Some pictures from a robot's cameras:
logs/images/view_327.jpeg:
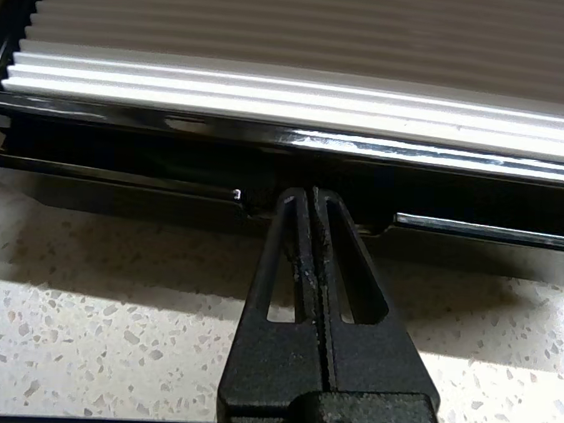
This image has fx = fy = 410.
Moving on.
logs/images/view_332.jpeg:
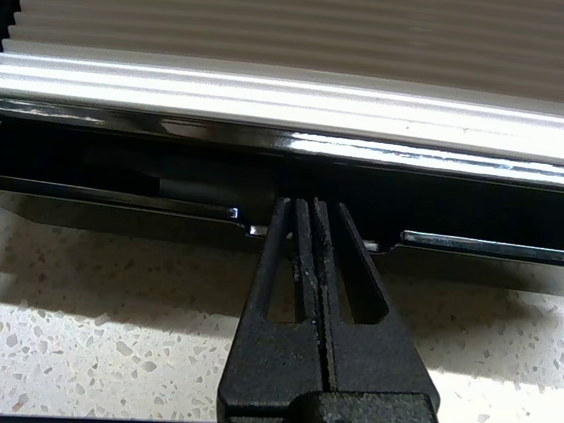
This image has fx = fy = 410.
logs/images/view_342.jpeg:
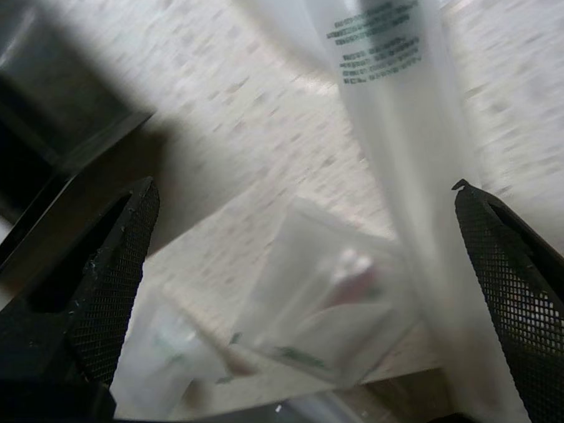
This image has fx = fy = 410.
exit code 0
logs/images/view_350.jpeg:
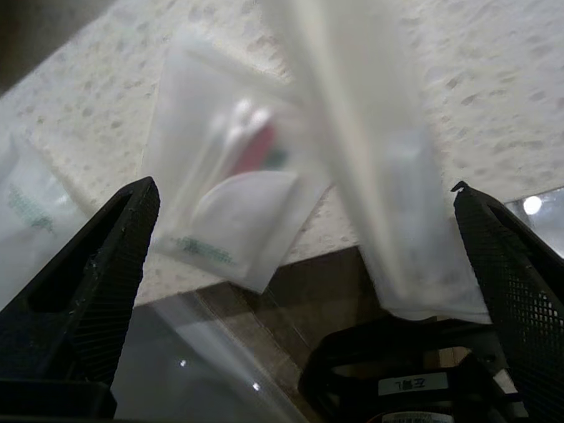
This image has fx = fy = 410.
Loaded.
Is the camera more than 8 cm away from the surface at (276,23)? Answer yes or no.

Yes

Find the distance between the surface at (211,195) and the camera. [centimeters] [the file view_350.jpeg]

16.1 cm

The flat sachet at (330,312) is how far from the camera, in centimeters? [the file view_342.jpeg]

18.2 cm

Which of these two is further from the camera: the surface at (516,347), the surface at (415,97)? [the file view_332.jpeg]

The surface at (516,347)

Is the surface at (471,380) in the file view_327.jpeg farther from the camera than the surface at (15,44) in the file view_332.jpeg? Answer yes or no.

Yes

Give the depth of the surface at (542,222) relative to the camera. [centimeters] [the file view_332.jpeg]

11.5 cm

